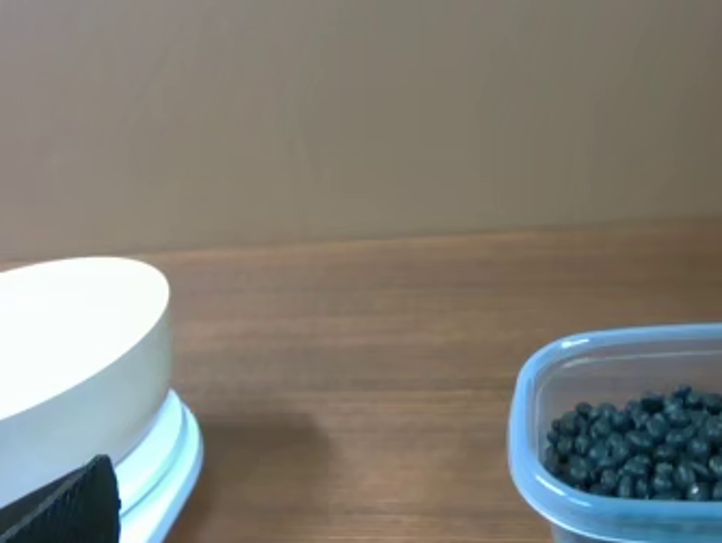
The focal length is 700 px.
Q: What's the forward offset of the white bowl at (3, 381) from the fingertips along the tool axis (centimeters)?
A: about 26.1 centimeters
Q: State the distance between the gripper fingertips and the white scale at (156, 472). Measure in centimeters.
A: about 30.0 centimeters
Q: Would a move to the left bring the gripper in line with the white bowl at (3, 381)?
A: yes
